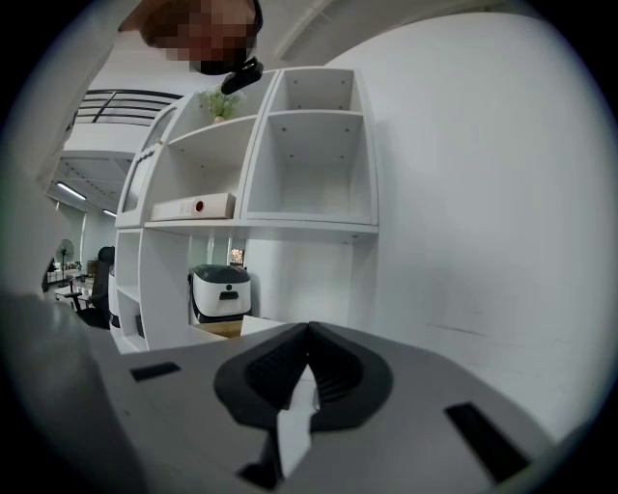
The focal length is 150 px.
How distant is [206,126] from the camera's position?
327 mm

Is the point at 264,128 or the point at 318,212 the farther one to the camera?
the point at 318,212

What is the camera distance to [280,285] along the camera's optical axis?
3.402ft

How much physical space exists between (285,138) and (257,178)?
20.5 cm

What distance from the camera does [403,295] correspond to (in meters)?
0.207

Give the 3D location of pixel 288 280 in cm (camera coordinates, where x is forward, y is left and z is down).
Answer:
(95.2, 14.4, 21.6)

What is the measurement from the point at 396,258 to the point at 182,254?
739 mm

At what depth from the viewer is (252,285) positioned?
144.3cm

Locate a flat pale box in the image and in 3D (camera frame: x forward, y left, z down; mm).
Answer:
(193, 205), at (293, 283, -102)

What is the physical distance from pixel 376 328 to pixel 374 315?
0.028m

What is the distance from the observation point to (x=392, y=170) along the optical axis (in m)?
0.252

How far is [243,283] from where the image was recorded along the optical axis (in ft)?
4.116

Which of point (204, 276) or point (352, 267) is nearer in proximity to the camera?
point (352, 267)

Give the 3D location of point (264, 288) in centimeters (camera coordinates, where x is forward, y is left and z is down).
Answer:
(130.3, 42.8, 38.4)

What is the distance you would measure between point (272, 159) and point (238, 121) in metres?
0.157

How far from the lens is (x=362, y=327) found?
0.307m

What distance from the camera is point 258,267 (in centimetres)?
145.7

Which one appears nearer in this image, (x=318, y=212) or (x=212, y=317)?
(x=318, y=212)
